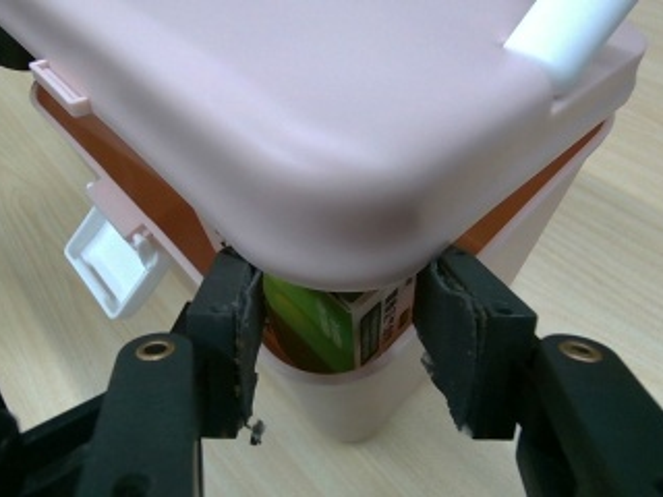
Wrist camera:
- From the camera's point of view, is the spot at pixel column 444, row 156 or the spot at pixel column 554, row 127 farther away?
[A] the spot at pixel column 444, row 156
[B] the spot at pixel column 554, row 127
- [B] the spot at pixel column 554, row 127
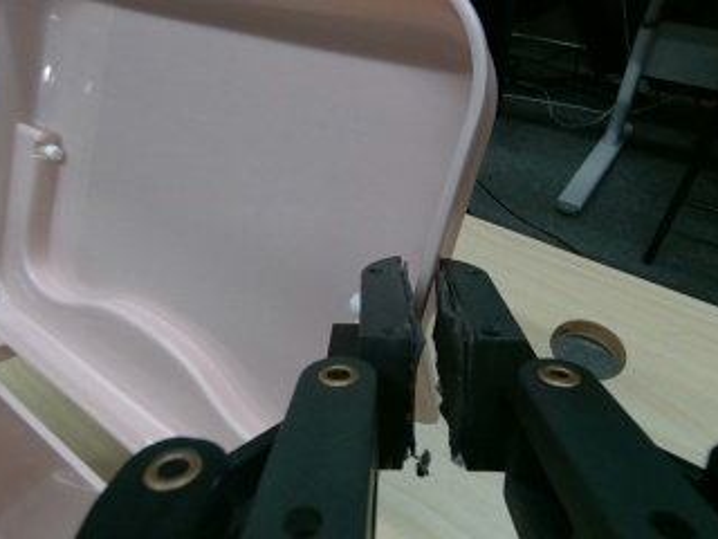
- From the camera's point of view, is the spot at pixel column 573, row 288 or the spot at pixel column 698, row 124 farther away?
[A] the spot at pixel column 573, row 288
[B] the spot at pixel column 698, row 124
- [B] the spot at pixel column 698, row 124
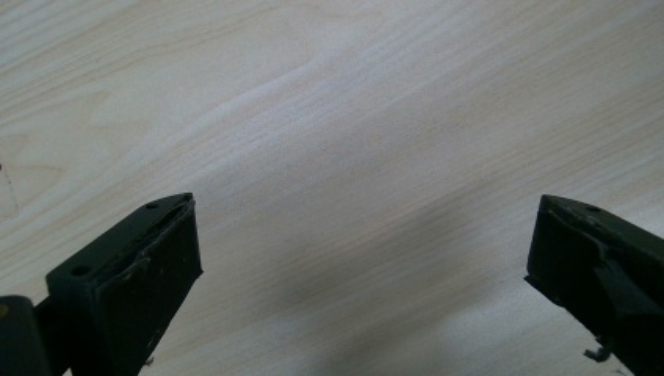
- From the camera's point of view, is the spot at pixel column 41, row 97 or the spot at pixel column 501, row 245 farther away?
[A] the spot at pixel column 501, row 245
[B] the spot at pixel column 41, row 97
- [B] the spot at pixel column 41, row 97
